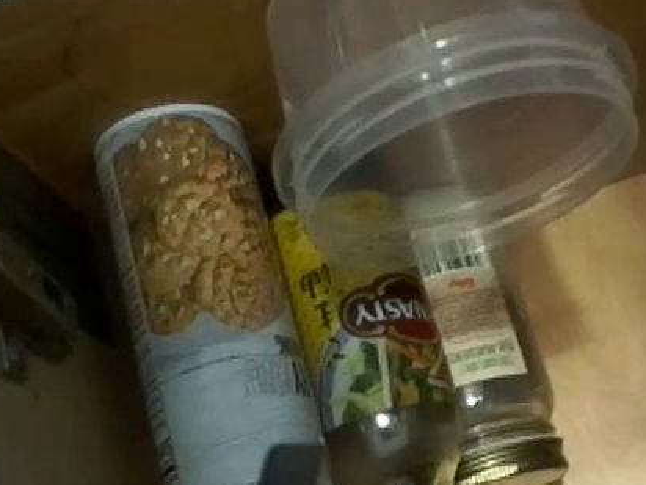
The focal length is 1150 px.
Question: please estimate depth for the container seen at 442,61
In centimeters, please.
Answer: 31.9 centimeters

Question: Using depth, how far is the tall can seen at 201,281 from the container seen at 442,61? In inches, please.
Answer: 4.9 inches

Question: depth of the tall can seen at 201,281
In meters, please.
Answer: 0.397 meters

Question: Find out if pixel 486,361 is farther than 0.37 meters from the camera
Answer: Yes

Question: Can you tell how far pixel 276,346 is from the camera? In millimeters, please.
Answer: 395 millimeters

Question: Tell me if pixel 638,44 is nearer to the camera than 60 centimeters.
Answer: Yes

